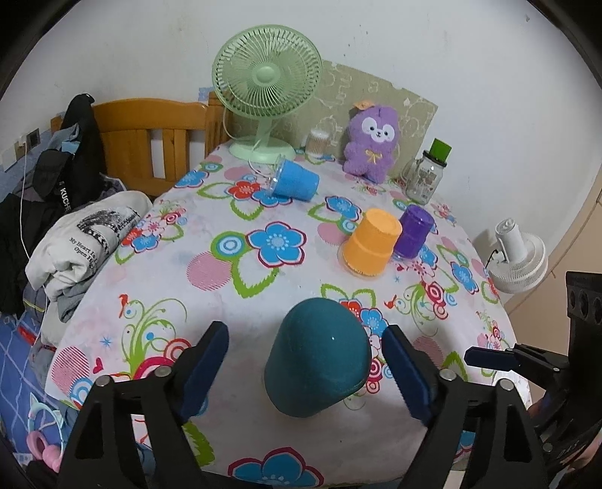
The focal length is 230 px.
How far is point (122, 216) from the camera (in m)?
0.419
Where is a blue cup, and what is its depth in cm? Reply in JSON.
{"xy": [295, 181], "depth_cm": 37.6}
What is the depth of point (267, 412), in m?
0.172
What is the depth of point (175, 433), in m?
0.044
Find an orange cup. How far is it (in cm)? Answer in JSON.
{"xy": [371, 245], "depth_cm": 28.1}
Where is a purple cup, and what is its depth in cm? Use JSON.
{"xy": [414, 233], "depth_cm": 33.6}
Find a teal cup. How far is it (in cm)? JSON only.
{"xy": [318, 357], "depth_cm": 10.9}
